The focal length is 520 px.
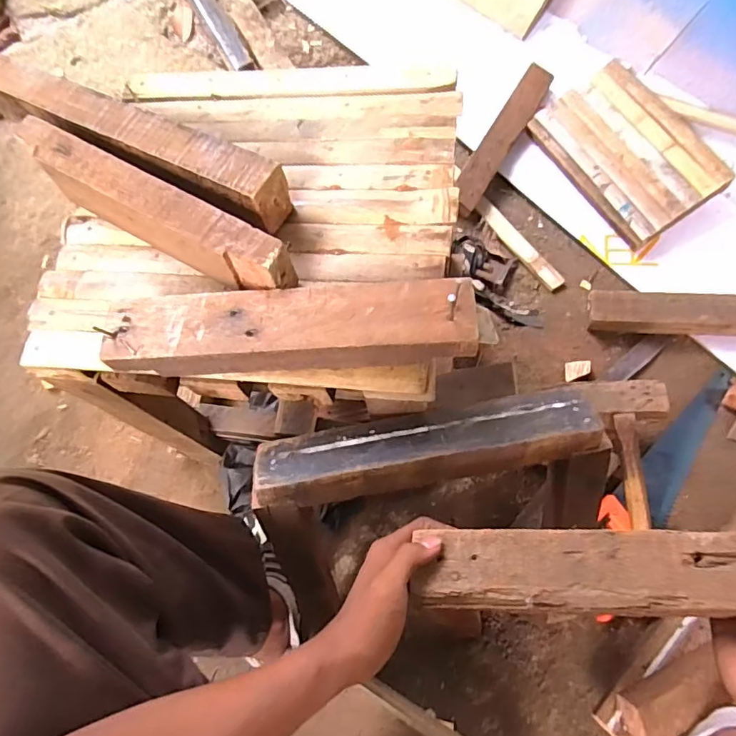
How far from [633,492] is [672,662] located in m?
0.216

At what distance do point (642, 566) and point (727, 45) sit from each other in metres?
1.021

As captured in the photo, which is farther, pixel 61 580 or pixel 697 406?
pixel 697 406

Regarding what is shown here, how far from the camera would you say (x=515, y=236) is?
0.983 m

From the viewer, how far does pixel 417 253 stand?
0.484m

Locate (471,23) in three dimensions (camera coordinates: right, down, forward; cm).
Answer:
(23.3, -76.7, 120.1)

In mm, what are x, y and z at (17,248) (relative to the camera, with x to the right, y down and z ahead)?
(-732, -247, 1121)

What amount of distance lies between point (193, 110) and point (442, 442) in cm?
46.6

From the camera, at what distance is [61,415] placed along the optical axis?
926 mm

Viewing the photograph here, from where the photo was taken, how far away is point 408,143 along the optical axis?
538 mm

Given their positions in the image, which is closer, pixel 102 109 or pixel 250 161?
pixel 250 161

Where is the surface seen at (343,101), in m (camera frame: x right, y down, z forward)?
(-0.026, -0.285, 0.574)

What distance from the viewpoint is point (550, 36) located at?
110.4cm

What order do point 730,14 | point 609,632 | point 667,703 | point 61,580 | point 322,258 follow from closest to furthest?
point 61,580
point 322,258
point 667,703
point 609,632
point 730,14

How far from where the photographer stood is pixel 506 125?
1.005 metres

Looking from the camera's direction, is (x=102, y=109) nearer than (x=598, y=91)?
Yes

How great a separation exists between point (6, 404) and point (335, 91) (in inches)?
30.84

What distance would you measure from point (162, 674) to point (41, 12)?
181.8 cm

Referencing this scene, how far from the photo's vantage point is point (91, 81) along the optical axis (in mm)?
1293

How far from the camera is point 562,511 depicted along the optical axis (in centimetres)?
51.5

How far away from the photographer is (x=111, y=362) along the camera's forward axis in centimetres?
43.4

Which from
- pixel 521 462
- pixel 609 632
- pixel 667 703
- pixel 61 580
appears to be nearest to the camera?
pixel 61 580

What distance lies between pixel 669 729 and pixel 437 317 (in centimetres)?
57.9
